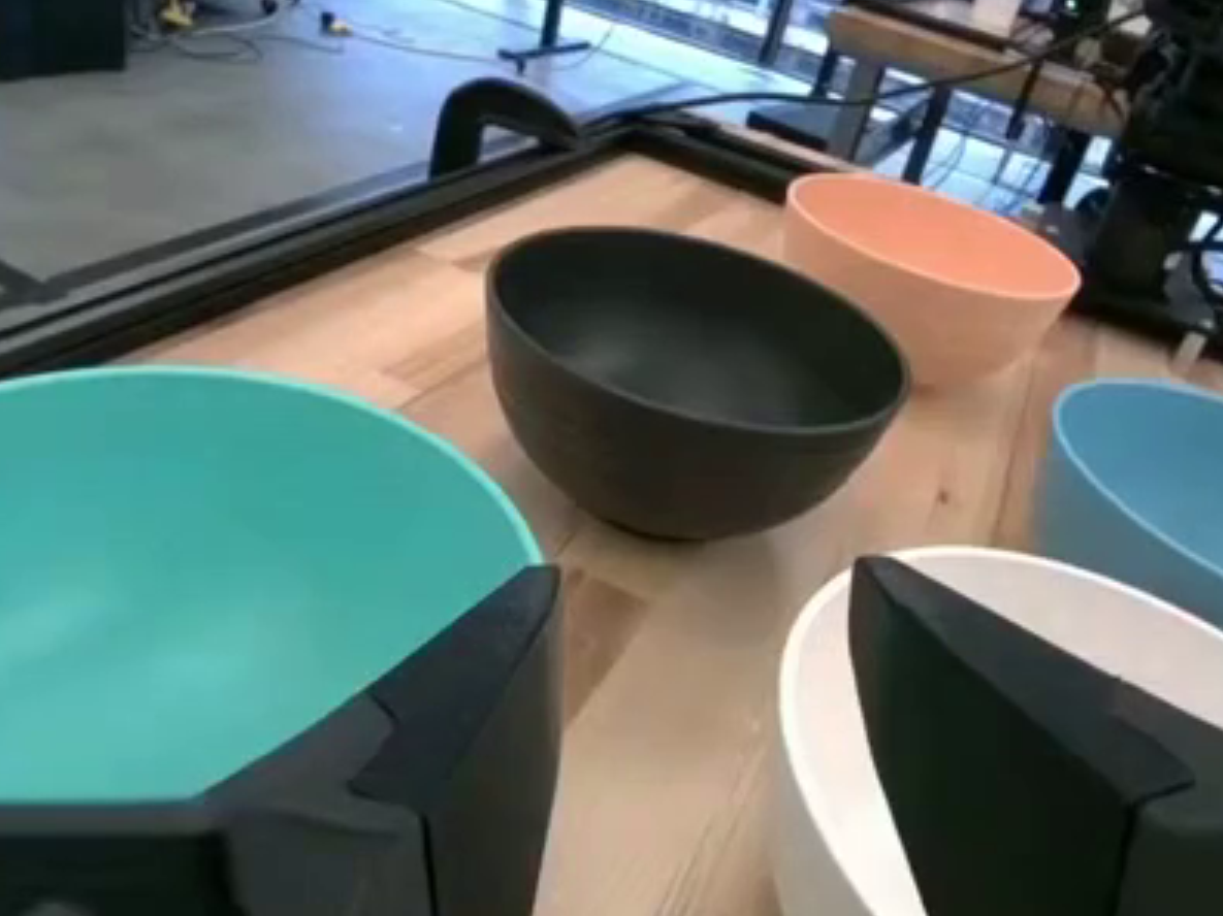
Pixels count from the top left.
The cyan-blue bowl at (1202,499) would fall on which page of a book spread, left or right, if the image is printed mirrored?
left
Which half of the frame is the better place to drop a tool that must not touch the cyan-blue bowl at (1202,499), right or left?
left
